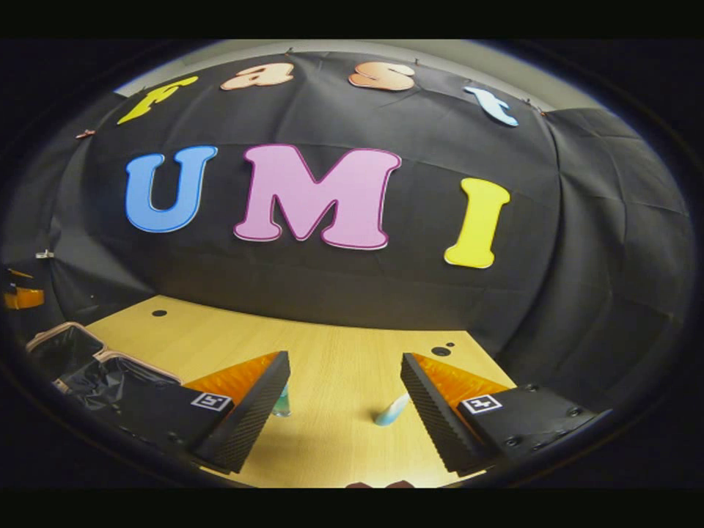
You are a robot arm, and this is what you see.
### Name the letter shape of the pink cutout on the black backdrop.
A capital M

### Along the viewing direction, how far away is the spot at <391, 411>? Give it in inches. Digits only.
10.2

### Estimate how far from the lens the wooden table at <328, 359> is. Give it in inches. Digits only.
18.6

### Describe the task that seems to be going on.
A gripper with open jaws seems to be approaching small objects on a table, perhaps to pick one up.

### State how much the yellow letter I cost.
I can't tell what the yellow letter I cost from the photo.

